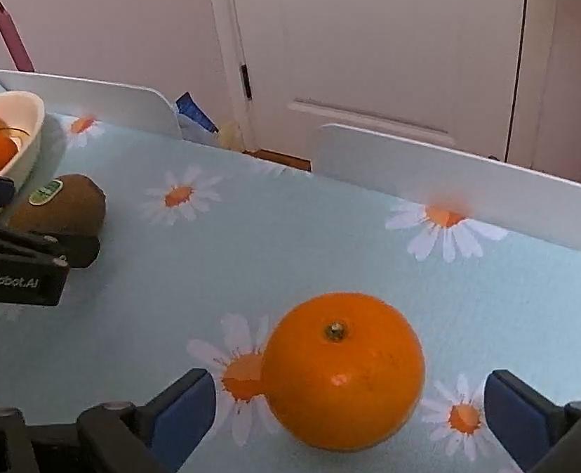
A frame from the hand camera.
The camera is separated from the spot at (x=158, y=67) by 127.1cm.
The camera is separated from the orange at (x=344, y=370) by 16.4cm.
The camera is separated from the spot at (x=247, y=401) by 20.5cm.
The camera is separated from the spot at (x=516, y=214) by 24.0cm.
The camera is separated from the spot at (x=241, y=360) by 22.0cm.
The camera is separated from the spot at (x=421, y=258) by 24.5cm.
